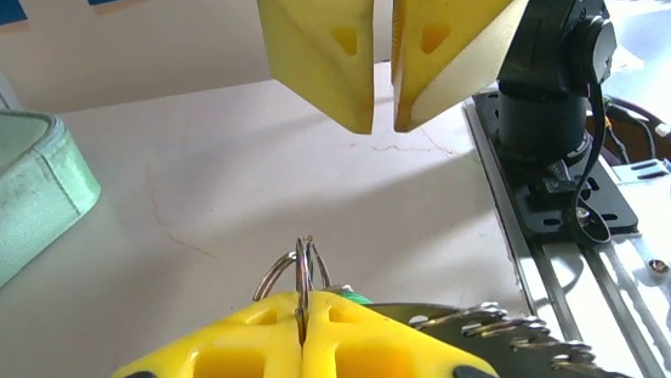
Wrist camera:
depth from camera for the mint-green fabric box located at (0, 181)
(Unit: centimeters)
about 39.5cm
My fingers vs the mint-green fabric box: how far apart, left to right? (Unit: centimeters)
25.1cm left
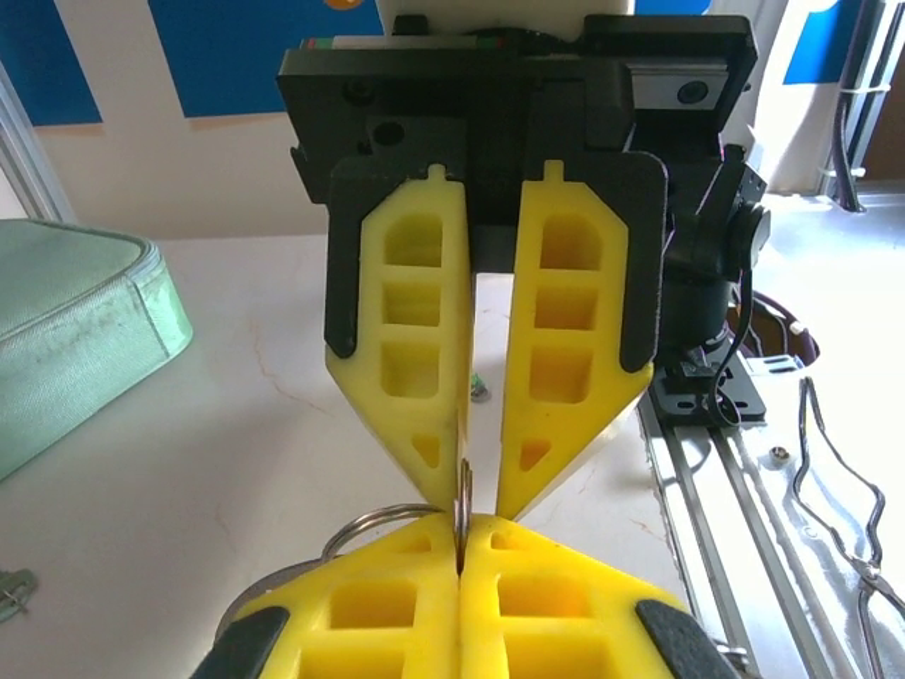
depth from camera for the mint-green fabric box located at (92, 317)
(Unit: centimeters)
about 40.1cm
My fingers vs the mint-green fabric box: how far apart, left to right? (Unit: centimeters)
26.6cm left
